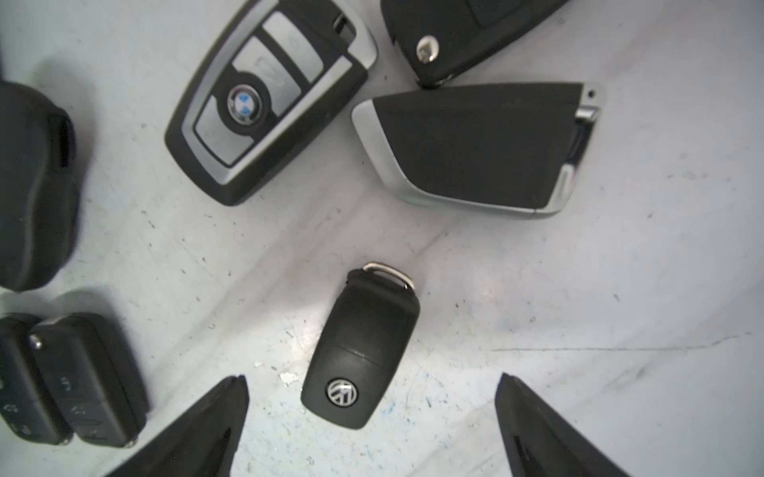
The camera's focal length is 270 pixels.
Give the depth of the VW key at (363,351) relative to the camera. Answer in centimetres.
Around 10.4 centimetres
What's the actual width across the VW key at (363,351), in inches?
Around 1.3 inches
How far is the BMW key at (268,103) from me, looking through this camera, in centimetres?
Around 8.6 centimetres
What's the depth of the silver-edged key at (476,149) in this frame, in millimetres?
Around 87 millimetres
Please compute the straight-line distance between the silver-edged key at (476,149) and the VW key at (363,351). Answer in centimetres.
Around 7.9 centimetres
